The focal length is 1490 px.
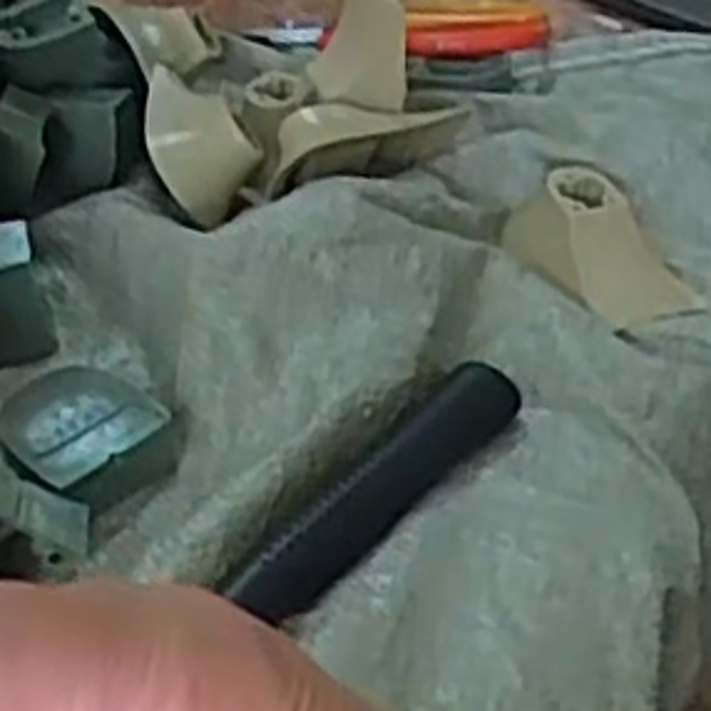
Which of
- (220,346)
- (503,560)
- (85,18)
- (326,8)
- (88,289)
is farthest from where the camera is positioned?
(326,8)

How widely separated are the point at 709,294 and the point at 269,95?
20.2cm

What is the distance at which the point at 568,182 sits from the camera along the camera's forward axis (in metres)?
0.551

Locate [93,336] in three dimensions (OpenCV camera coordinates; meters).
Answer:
(-0.090, -0.006, 0.511)

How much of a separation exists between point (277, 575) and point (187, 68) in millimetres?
294

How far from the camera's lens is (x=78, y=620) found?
0.545 ft

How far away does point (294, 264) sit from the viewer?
490 mm

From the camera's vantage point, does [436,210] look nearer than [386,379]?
No

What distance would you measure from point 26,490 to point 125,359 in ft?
0.324

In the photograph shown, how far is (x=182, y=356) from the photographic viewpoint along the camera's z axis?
1.563 feet

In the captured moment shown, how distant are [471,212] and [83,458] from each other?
196mm

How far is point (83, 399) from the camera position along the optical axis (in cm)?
45.2

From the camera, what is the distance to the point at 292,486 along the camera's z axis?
429 mm

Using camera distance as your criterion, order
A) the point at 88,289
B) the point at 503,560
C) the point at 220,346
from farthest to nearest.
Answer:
the point at 88,289, the point at 220,346, the point at 503,560

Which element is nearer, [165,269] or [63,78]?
[165,269]

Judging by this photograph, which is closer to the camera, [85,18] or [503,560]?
[503,560]

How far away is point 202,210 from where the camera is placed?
0.552 metres

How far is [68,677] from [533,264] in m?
0.403

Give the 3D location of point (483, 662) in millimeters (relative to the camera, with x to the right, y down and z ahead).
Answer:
(33, 80, 393)

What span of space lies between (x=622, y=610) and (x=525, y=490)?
52mm

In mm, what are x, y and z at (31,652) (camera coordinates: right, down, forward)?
(-35, 32, 159)

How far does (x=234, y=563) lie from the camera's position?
41.0 cm

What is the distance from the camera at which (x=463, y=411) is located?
1.554ft
